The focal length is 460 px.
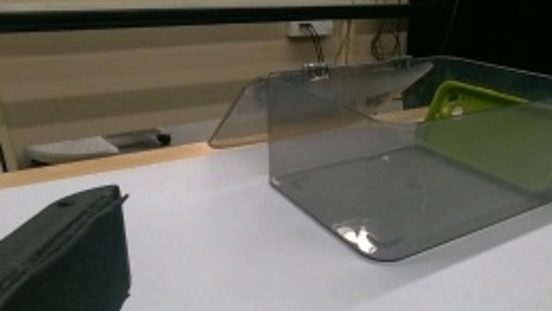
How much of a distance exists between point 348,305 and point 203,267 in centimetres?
9.7

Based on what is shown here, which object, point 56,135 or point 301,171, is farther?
point 56,135

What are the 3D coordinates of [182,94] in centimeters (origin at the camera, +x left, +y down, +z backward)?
(30.1, -19.5, -152.3)

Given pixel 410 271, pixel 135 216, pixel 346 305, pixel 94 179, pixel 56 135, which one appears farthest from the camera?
pixel 56 135

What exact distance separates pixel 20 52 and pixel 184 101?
476mm

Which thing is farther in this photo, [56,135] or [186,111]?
[186,111]

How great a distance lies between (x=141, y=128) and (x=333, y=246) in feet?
4.170

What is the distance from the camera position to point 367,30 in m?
1.675

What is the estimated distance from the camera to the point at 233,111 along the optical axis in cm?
44.8

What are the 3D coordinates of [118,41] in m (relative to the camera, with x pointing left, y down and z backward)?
(0.454, -0.329, -1.374)

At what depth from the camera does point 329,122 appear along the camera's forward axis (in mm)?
313

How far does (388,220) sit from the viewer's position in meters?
0.290

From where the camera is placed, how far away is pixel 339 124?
0.989ft

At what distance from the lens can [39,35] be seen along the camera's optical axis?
4.176 ft

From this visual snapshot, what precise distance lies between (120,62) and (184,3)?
259mm

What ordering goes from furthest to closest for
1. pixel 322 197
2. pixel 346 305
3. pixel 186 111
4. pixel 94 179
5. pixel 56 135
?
pixel 186 111 → pixel 56 135 → pixel 94 179 → pixel 322 197 → pixel 346 305

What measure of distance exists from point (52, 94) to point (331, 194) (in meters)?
1.231

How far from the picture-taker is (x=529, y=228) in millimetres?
343

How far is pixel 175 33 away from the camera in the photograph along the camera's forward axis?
1441 mm

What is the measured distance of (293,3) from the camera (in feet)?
5.042

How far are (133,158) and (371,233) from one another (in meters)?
0.329

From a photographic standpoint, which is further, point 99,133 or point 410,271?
point 99,133

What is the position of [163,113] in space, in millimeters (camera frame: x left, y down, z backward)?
(362, -133, -1520)
